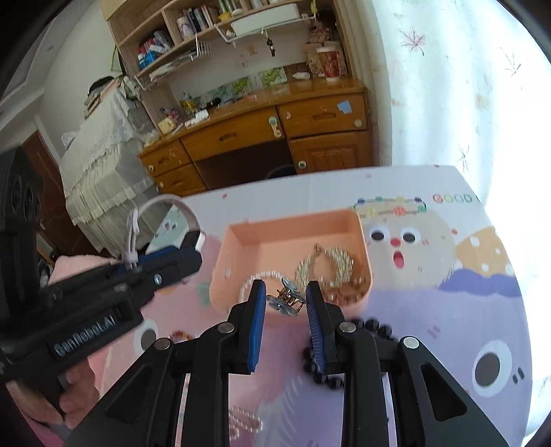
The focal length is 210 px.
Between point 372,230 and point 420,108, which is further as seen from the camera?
point 420,108

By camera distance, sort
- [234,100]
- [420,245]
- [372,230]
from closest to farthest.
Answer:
[420,245] → [372,230] → [234,100]

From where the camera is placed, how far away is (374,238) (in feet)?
0.881

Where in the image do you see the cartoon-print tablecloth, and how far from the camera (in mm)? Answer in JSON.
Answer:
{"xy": [448, 309], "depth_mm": 175}

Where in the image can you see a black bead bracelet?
(374, 327)

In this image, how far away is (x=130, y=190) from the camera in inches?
39.91

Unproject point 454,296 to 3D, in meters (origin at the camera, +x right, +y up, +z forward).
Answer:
(0.199, -0.071, 0.181)

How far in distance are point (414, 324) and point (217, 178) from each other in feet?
3.855

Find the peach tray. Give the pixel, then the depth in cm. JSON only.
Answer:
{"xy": [293, 234], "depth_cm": 29.4}

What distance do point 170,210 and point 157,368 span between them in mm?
501

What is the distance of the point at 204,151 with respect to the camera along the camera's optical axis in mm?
899

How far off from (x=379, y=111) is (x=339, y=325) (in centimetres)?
67.1

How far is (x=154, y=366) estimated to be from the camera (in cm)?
5.6

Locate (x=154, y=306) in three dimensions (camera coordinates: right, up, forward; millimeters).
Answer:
(-221, -119, 297)

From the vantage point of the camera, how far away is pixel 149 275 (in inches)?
4.04

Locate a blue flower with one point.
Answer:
(288, 303)

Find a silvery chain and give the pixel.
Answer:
(327, 265)

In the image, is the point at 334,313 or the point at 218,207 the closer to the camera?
the point at 334,313

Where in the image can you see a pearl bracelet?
(270, 275)

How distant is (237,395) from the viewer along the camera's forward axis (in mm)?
182

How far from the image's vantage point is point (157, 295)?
0.311m

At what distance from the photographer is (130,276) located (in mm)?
85

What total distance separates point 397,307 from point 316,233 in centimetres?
14.6
